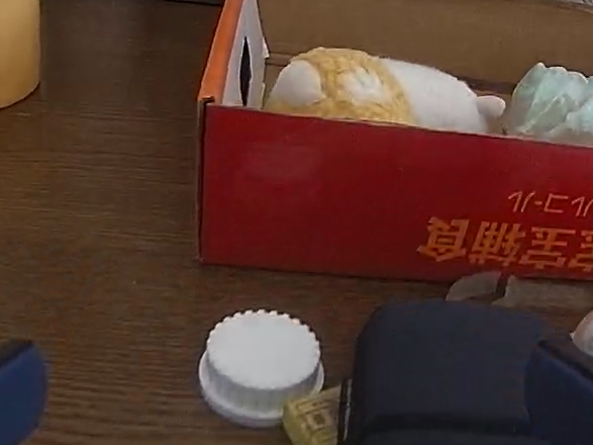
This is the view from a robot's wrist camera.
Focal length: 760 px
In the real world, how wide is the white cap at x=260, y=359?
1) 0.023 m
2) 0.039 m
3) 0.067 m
2
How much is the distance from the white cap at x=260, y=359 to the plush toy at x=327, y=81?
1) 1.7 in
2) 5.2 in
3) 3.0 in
2
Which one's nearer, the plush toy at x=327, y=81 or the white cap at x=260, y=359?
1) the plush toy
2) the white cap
2
